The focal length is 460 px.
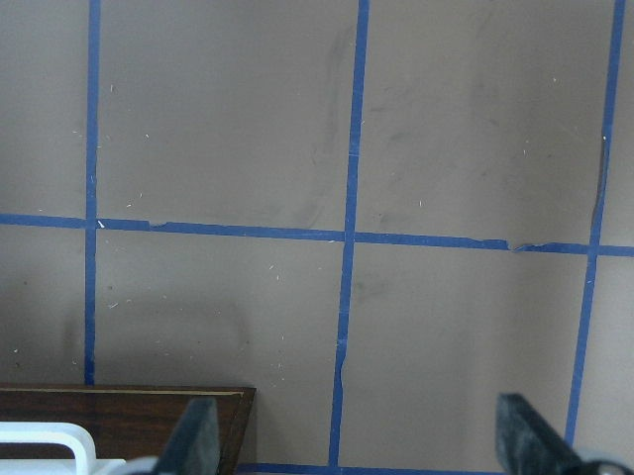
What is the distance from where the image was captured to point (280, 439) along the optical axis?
0.46 meters

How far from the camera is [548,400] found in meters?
0.46

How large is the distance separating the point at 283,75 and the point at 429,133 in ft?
0.48

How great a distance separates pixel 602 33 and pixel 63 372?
1.994 feet

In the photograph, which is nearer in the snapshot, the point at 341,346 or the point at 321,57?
the point at 321,57

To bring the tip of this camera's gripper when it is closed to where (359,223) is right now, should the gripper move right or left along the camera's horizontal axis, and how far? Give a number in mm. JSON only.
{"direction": "right", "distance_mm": 27}

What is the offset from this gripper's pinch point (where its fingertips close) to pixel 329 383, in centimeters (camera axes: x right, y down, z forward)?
(-0.1, 8.6, 29.6)

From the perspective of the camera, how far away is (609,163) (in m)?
0.44

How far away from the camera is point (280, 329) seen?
0.45 meters

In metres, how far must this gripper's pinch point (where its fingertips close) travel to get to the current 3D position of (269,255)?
0.29

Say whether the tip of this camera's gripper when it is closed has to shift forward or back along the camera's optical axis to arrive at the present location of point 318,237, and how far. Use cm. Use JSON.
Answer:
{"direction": "forward", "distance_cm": 28.1}

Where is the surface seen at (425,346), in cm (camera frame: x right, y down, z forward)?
(10.6, 10.6, 45.5)

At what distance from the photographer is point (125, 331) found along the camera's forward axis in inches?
17.62

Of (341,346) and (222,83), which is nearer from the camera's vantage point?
(222,83)

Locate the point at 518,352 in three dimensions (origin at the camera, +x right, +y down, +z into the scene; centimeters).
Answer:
(19.9, 11.3, 45.7)

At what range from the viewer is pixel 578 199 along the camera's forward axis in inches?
17.36

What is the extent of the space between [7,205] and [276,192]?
0.835 ft

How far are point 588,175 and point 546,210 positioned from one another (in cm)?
5.2

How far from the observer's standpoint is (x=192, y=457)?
11.7 cm

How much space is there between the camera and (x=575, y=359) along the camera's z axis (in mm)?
459

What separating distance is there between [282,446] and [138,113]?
353mm

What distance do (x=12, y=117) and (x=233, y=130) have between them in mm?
204

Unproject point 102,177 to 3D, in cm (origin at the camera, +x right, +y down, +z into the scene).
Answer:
(-20.2, -5.8, 43.1)

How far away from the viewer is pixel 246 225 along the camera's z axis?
438 mm
